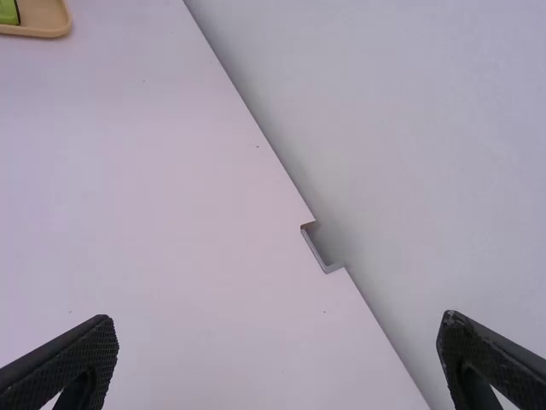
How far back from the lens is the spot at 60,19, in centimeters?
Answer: About 41.9cm from the camera.
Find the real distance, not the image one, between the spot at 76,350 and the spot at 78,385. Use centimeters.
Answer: Just about 1.3cm.
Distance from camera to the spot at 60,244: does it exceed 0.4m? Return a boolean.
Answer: false
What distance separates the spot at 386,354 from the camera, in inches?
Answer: I'd say 14.0in.
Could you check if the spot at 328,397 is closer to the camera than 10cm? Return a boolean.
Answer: false
